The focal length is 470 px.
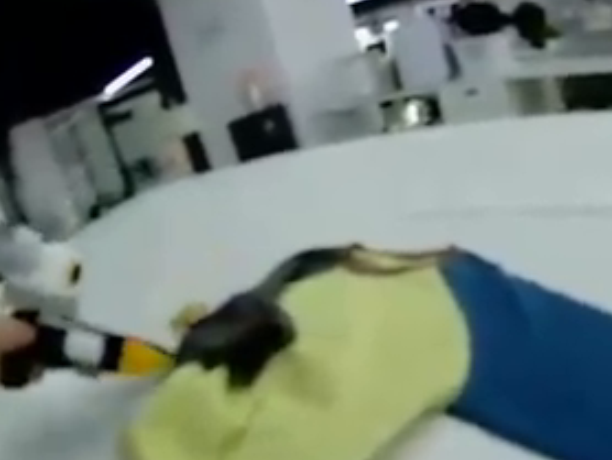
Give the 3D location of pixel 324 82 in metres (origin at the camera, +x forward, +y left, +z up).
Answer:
(3.172, -0.109, 1.052)

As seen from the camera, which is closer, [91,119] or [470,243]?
[470,243]

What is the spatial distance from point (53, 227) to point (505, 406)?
6.171m

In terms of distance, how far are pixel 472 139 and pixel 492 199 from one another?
42.5cm

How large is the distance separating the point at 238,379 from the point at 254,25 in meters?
2.969

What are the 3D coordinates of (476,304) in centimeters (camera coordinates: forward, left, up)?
(35.2, -13.8, -6.0)

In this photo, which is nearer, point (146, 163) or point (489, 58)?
point (489, 58)

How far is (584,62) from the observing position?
83.72 inches

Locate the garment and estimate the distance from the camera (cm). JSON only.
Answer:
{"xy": [313, 381], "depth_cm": 32.7}

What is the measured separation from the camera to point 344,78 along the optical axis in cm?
286.0

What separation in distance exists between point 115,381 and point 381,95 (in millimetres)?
2612

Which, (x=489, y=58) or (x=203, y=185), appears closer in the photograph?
(x=203, y=185)

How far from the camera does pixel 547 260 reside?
38.8 centimetres

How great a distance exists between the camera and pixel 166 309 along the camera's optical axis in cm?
58.5

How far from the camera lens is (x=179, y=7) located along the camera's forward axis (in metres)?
3.168

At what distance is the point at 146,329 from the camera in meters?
0.547

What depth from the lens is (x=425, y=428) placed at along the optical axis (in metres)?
0.254

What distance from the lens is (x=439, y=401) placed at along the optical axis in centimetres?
25.7
